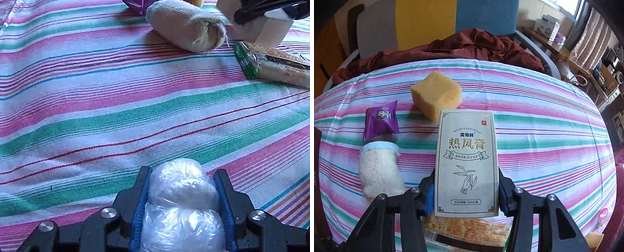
As for the green-edged snack pack at (276, 64) and pixel (285, 172), the farther away is the green-edged snack pack at (276, 64).
The additional distance from the camera to the carton at (273, 30), beyond pixel (248, 156), is 6.2 centimeters.
In the real scene, the carton at (273, 30) and the green-edged snack pack at (276, 64) are separated by 5.2 centimeters, point to point.
Of pixel (262, 58) and pixel (133, 102), the shallower in depth is pixel (133, 102).
The striped tablecloth at (81, 102) appears at a camera distance of 15.2 centimeters.
The striped tablecloth at (81, 102) and pixel (8, 190) sit about 8.4 centimeters from each other.
From the camera, pixel (296, 95) is more distant than pixel (8, 190) by 8.2 centimeters.
The distance between the camera and pixel (50, 20) comes out to 21.7 centimeters.
